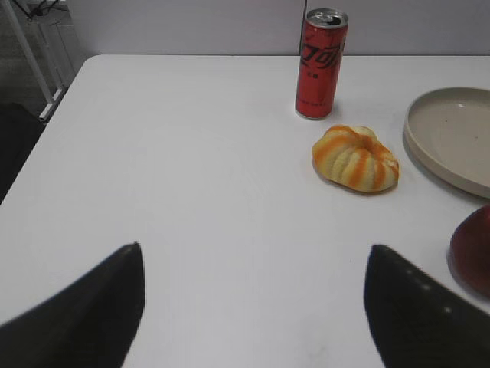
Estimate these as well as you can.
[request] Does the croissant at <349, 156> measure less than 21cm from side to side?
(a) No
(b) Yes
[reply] b
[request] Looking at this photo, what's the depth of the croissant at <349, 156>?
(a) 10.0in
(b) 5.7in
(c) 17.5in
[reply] c
